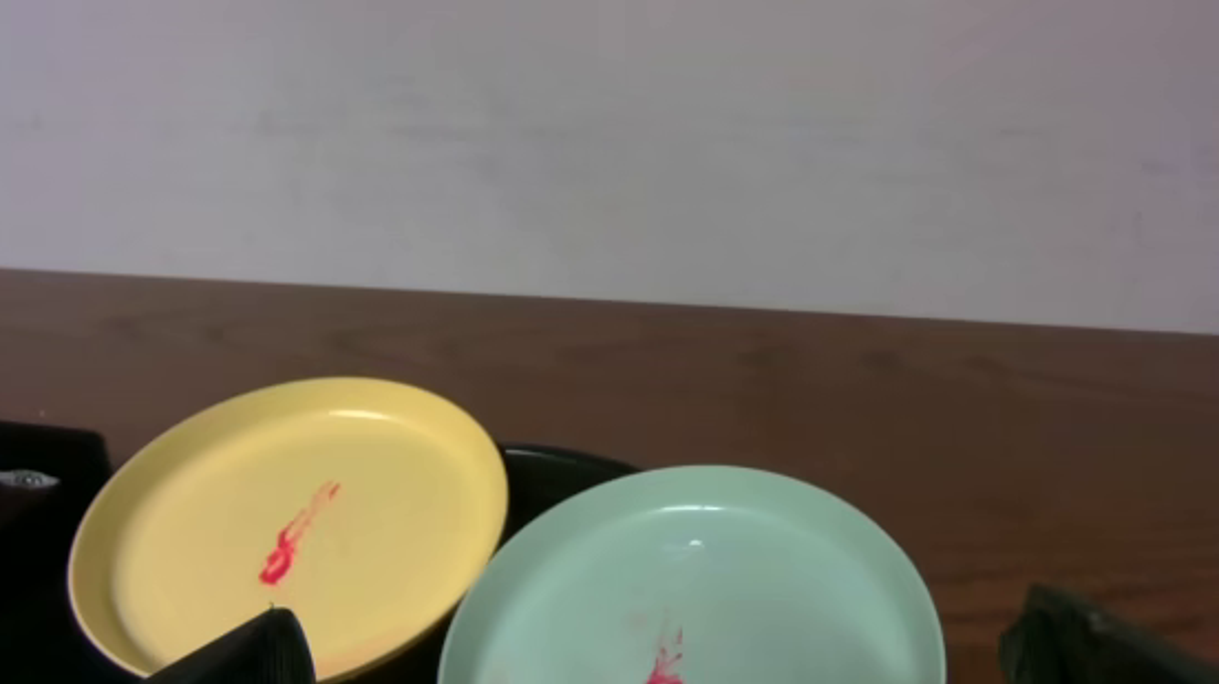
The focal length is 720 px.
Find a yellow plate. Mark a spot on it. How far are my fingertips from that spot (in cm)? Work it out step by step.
Where the fingertips would meet: at (639, 657), depth ≈ 9.5 cm
Yellow plate: at (310, 504), depth ≈ 35.2 cm
Forward = object depth - fingertip depth = 35.2 - 9.5 = 25.7 cm
Right of the fingertips ≈ -16.2 cm
Down from the fingertips ≈ 1.9 cm
Distance = √(forward² + right² + down²) = √(25.7² + (-16.2)² + 1.9²) = 30.4 cm
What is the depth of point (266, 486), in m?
0.358
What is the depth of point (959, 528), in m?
0.372
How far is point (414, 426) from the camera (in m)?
0.389
